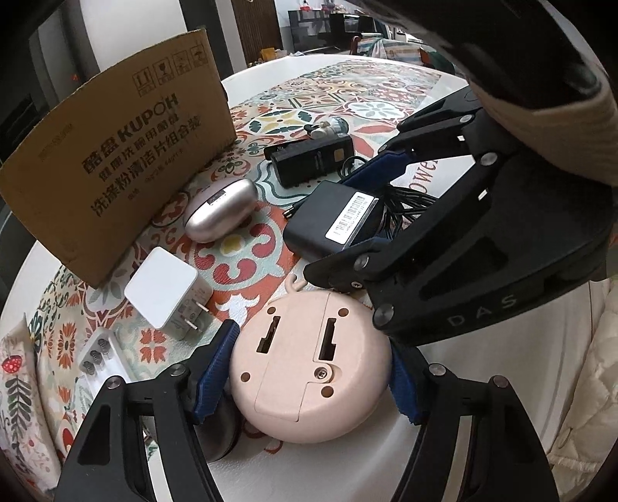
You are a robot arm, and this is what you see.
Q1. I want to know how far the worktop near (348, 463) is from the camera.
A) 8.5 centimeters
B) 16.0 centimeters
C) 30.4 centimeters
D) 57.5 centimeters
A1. A

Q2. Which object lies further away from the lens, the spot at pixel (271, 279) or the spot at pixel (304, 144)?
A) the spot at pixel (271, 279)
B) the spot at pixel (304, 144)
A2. B

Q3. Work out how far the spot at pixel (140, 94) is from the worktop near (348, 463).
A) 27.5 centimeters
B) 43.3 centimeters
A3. A

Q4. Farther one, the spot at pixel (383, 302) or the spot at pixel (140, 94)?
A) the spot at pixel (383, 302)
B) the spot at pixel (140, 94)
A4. B

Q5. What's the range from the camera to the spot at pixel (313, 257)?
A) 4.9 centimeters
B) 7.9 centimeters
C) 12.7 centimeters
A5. C

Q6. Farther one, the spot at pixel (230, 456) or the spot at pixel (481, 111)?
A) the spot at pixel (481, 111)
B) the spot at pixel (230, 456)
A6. B

